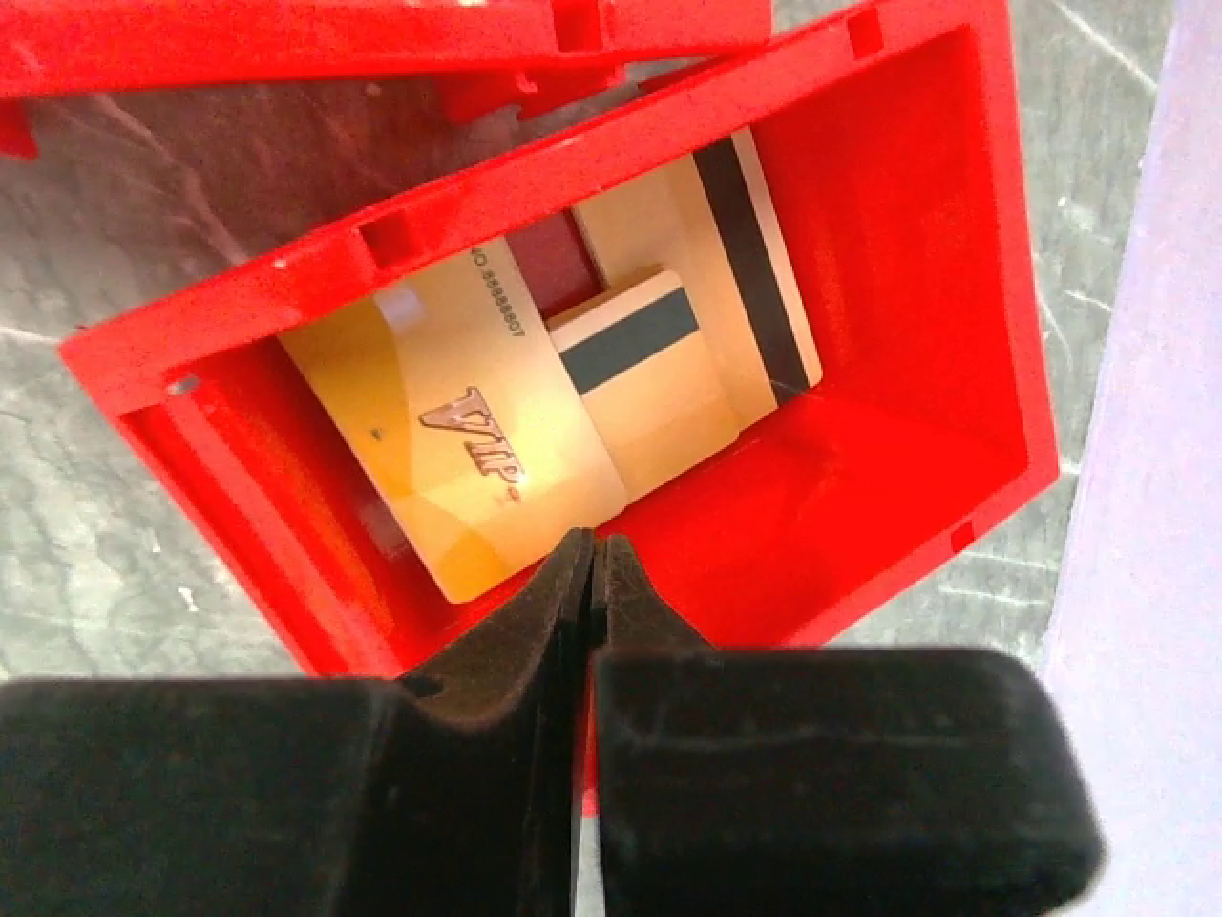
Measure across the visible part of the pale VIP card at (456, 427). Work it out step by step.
Physical size: about 5.4 cm
Edge pixels: (367, 471), (568, 373)
Apparent size = sqrt((568 - 367)^2 + (471 - 373)^2) = 224 px
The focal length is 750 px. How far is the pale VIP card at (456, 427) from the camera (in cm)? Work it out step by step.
Distance = focal length * physical size / apparent size = 750 * 5.4 / 224 = 18.1 cm
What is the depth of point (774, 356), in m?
0.22
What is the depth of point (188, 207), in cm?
16.0
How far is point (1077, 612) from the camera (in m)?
0.32
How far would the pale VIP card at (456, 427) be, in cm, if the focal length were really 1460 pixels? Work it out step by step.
Distance = focal length * physical size / apparent size = 1460 * 5.4 / 224 = 35.2 cm
